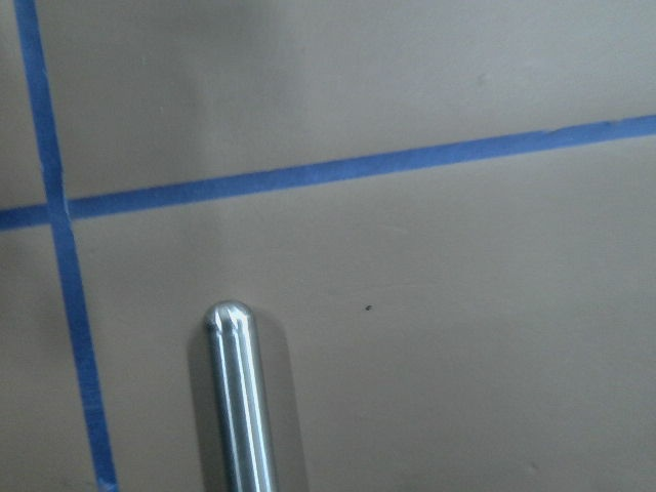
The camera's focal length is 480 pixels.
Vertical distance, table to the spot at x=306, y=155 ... 0.0 centimetres
